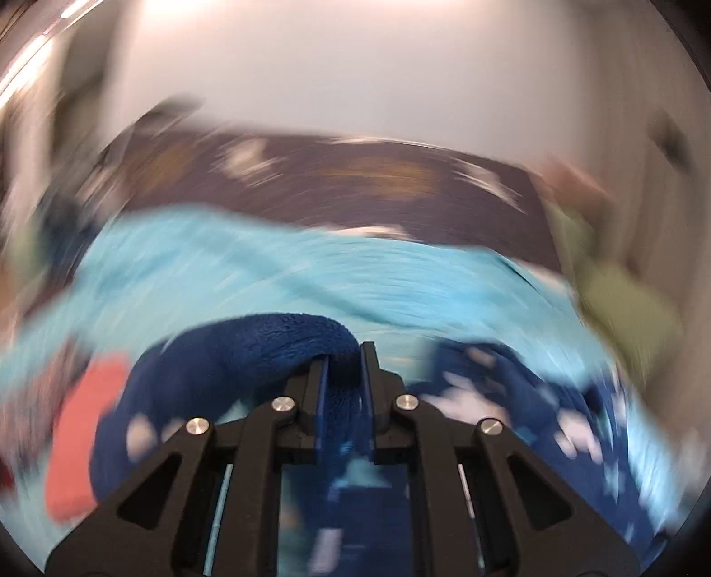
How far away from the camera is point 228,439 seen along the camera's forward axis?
61 mm

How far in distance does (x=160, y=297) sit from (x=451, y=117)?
1214 mm

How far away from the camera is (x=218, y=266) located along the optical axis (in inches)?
24.07

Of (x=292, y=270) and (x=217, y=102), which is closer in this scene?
(x=292, y=270)

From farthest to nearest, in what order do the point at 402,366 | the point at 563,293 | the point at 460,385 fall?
the point at 563,293
the point at 402,366
the point at 460,385

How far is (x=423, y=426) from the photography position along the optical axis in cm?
6.6

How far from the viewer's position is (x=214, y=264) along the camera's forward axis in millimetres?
617

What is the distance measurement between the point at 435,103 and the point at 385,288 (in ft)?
2.877

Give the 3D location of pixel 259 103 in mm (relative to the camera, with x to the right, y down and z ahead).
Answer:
(-384, -754, 902)

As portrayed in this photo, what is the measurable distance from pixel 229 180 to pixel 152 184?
0.319 metres

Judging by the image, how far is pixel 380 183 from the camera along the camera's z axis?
0.866m

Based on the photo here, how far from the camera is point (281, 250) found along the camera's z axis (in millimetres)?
657

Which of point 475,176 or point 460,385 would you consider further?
point 475,176

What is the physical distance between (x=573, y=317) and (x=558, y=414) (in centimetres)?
60.3

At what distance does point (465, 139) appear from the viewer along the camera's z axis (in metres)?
1.009

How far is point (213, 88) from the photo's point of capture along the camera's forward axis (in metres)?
0.842

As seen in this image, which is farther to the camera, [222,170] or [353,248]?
[222,170]

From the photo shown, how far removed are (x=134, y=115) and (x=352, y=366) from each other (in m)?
1.516

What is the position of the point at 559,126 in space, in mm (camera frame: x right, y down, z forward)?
(1061, -822, 946)

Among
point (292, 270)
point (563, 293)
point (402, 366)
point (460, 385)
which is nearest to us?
point (460, 385)

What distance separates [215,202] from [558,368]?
3.342ft

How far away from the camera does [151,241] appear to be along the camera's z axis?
2.094 ft

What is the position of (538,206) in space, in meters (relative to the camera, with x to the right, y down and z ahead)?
(0.739, -0.323, 0.905)
